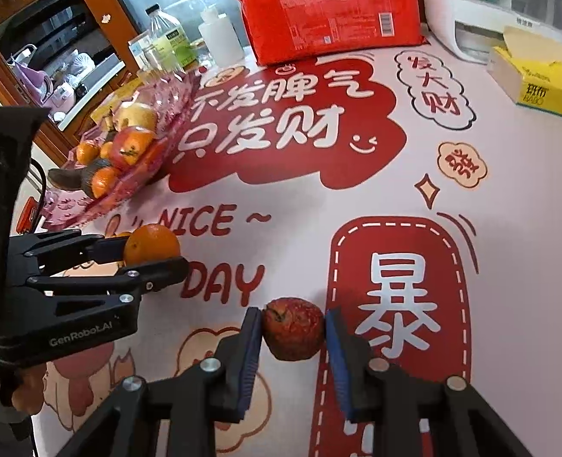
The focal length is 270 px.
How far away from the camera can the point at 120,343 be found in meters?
0.190

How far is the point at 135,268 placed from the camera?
0.138m

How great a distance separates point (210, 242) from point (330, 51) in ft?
1.148

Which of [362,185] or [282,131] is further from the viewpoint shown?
[282,131]

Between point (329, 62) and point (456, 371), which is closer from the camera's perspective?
point (456, 371)

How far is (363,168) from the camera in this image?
21.2cm

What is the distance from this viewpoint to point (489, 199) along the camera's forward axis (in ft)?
0.534

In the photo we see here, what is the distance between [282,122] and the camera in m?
0.278

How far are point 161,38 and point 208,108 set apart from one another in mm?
272

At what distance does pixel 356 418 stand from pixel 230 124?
32.0 cm

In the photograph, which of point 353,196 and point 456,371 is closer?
point 456,371

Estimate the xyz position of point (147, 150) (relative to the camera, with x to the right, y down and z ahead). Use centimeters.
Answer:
(-11.7, -6.9, 20.2)

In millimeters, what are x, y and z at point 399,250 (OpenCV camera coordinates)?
(81, 14, 167)

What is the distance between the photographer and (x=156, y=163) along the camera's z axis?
23.5 centimetres

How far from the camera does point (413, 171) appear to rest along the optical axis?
197 millimetres

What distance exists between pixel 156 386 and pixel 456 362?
0.157 m

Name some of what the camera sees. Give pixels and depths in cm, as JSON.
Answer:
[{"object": "small wrinkled red fruit", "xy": [294, 329], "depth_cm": 10.6}]

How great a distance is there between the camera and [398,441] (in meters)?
0.040
